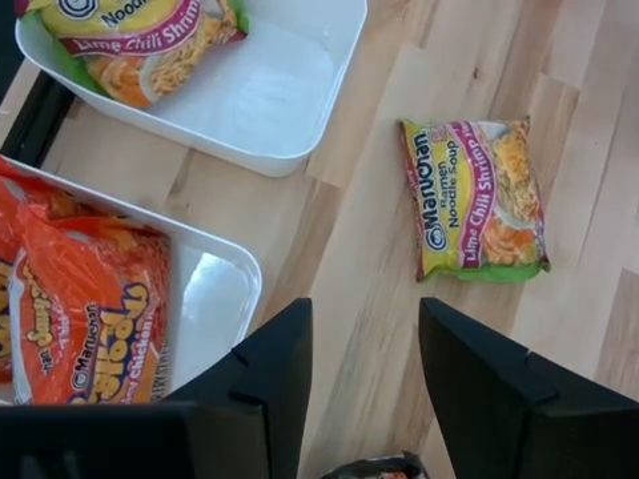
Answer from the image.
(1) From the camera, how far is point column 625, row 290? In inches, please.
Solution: I'd estimate 15.1 inches.
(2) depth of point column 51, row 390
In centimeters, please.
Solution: Roughly 22.9 centimeters.
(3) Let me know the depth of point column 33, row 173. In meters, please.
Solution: The camera is 0.250 meters from point column 33, row 173.
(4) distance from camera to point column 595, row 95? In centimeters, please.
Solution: Estimated at 40.5 centimeters.
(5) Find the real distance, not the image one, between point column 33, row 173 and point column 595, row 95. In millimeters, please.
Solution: It's about 467 millimeters.
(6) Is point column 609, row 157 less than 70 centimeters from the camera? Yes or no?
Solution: Yes
